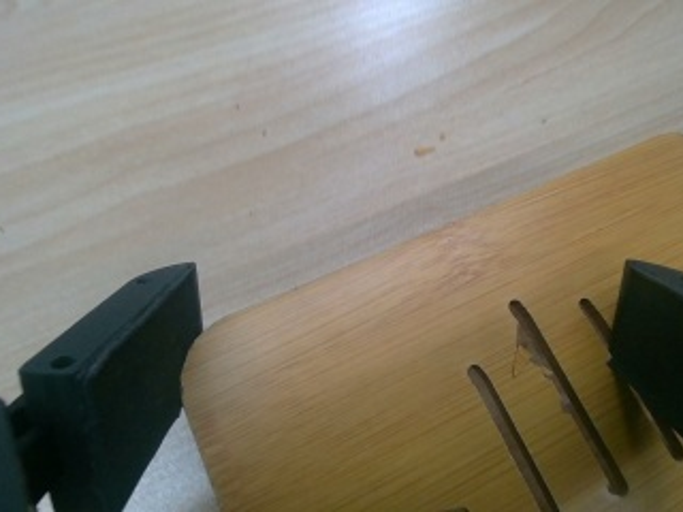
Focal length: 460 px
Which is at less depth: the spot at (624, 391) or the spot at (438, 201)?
the spot at (624, 391)

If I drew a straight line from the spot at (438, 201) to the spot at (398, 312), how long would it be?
roughly 7.4 centimeters

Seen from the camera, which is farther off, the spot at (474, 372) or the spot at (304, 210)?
the spot at (304, 210)

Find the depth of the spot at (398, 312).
roughly 8.6 centimeters

